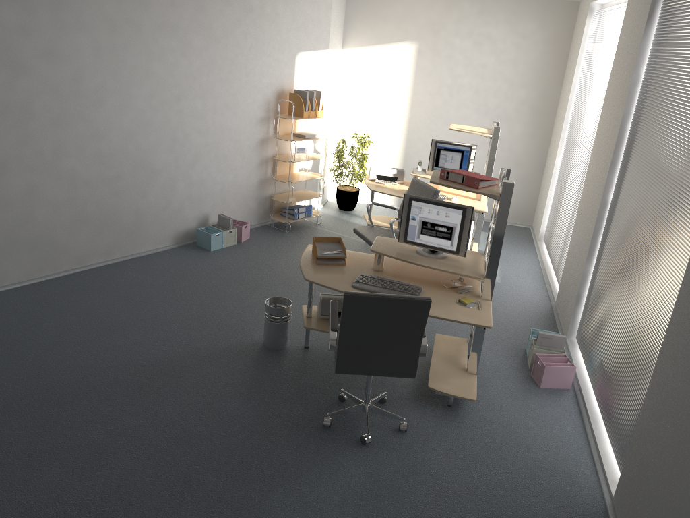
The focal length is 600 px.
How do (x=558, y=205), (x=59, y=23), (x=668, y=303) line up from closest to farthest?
1. (x=668, y=303)
2. (x=59, y=23)
3. (x=558, y=205)

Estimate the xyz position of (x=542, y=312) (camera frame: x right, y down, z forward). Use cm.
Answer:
(192, 52, 583)

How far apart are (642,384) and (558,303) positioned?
2465mm

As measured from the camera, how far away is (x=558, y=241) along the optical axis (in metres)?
6.69

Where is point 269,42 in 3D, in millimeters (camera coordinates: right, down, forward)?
(-858, -2446, 6767)

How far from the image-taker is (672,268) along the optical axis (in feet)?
10.7

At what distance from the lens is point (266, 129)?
7.13 m

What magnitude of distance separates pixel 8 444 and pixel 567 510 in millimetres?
3187

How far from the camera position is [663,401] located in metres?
2.91

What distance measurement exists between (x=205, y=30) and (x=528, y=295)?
4.28 metres

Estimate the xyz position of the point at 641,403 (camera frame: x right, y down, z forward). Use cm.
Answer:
(168, 82, 339)

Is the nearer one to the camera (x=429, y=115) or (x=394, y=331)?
(x=394, y=331)

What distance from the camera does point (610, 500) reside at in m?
3.41

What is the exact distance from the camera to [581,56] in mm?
6992

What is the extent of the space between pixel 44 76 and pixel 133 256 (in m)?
1.93

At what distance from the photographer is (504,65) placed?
793cm

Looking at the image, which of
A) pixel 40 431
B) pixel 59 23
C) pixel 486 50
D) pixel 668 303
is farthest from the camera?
pixel 486 50

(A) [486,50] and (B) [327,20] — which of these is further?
(A) [486,50]

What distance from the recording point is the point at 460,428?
13.0ft

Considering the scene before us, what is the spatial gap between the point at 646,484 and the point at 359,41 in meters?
6.80

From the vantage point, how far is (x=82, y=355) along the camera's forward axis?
436cm

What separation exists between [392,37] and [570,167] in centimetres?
307

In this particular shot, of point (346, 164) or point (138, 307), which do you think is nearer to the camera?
point (138, 307)
